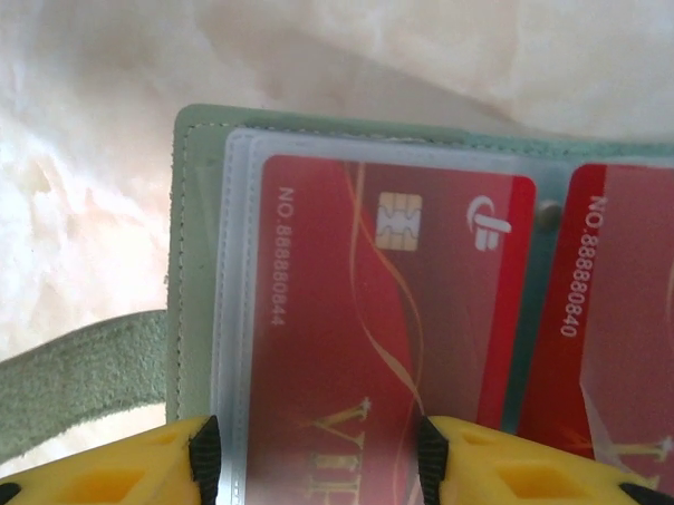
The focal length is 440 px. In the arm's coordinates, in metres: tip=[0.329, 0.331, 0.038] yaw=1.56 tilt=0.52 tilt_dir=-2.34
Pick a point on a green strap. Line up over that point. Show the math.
Green strap: pixel (60, 390)
Where the gripper would land: (320, 438)
Gap right in the image ≈ -0.107 m
Gap up in the image ≈ -0.012 m (as if seen from straight overhead; perspective puts the point's pixel above the landing spot)
Image right, in the arm's axes = (cos(yaw), sin(yaw)) = (cos(1.56), sin(1.56)) = (0.011, 1.000)
Image up, in the arm's axes = (-sin(yaw), cos(yaw)) = (-1.000, 0.011)
Move = gap right × image right + gap up × image up = -0.107 × (0.011, 1.000) + (-0.012) × (-1.000, 0.011) = (0.011, -0.107) m
Target = tip + move = (0.329, 0.331) + (0.011, -0.107) = (0.340, 0.224) m
Length of the move = √(0.011² + (-0.107)²) = 0.108 m
Already lined up (within 0.02 m)? 0.108 ≥ 0.02, so no
